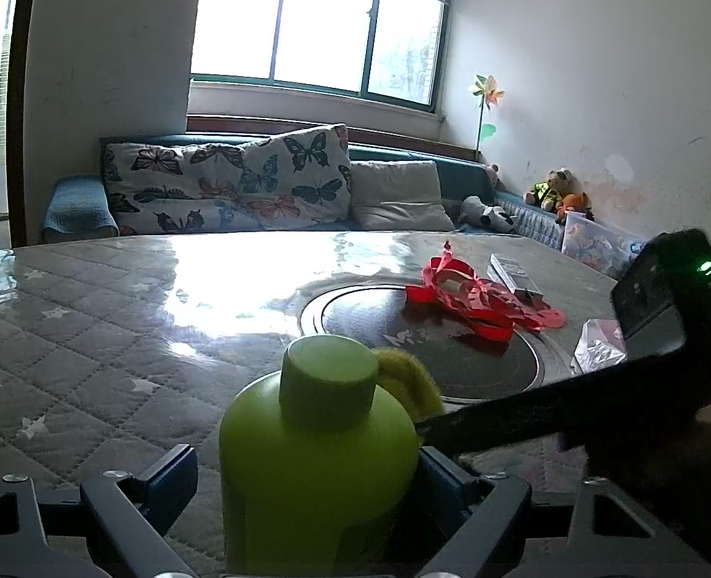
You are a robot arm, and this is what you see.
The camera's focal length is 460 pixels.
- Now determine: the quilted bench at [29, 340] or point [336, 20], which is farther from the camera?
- Point [336, 20], it's more distant.
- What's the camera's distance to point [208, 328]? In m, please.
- It's roughly 0.37m from the lens.
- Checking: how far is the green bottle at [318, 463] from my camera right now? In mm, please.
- 101mm or so.
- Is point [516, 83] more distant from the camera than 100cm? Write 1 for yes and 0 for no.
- 1
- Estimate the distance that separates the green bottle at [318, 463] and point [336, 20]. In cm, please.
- Close to 322cm.
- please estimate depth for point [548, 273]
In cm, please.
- 74cm from the camera.
